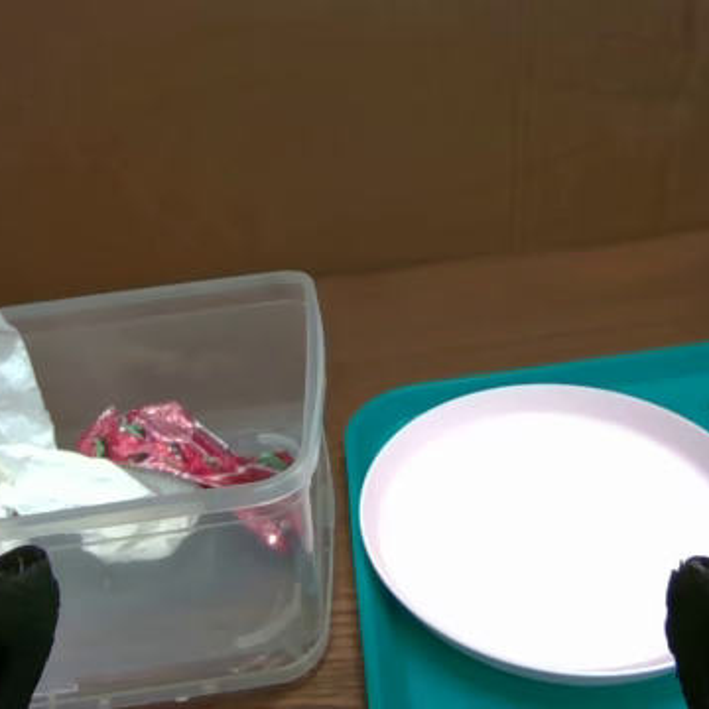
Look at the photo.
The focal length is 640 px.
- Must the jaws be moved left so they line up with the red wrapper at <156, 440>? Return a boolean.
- true
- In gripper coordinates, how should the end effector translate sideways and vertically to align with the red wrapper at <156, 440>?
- It's 0.113 m left and 0.121 m down in the gripper's frame.
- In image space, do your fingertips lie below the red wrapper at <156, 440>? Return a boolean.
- True.
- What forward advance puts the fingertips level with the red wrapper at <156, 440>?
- 0.220 m from the fingertips.
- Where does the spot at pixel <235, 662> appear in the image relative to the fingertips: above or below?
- In the image, the spot at pixel <235, 662> is below the fingertips.
